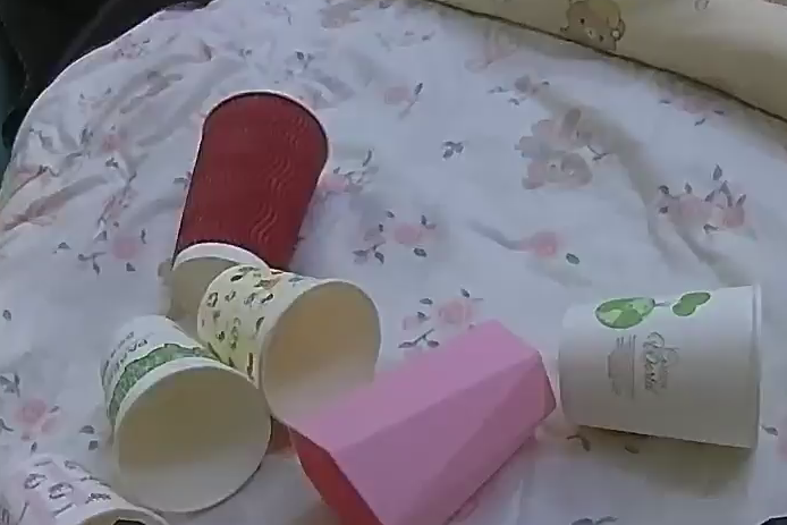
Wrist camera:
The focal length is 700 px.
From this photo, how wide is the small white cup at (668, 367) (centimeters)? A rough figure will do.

6cm

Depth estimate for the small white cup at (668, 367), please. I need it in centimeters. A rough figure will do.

26cm

